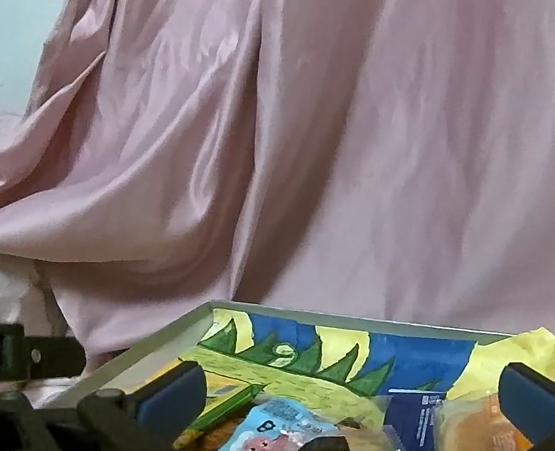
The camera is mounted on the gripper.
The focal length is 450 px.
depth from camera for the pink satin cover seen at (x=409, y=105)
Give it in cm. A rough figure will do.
I'd estimate 48 cm.
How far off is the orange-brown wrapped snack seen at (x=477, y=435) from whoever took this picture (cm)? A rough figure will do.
I'd say 20 cm.
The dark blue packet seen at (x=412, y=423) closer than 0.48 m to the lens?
yes
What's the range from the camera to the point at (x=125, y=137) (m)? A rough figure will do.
It's roughly 0.51 m from the lens.
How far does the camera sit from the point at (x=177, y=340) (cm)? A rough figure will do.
It's 43 cm away.
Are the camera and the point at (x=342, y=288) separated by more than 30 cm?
yes
